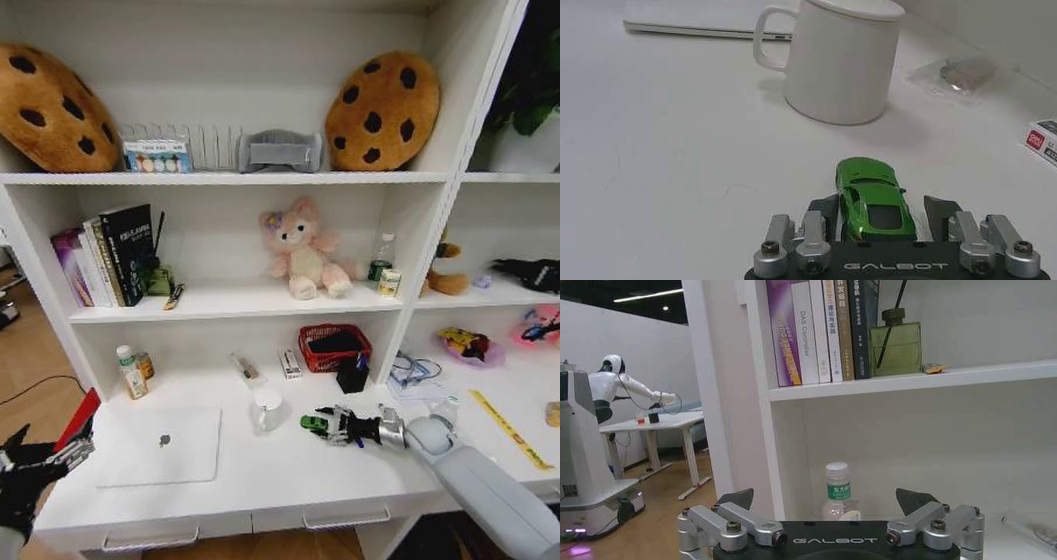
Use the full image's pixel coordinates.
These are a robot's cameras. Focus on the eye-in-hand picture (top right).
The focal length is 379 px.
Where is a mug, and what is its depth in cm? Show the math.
Pixel: (845, 57)
Opposite edges: (754, 38), (893, 66)
Apparent span = √((893 − 754)² + (66 − 38)²) = 142 px
Actual span ≈ 11.8 cm
Distance from the camera = focal length × actual span / apparent span = 379 × 11.8 / 142 = 31.5 cm
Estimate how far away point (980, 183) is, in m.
0.281
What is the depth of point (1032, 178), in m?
0.304
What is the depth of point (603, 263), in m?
0.163
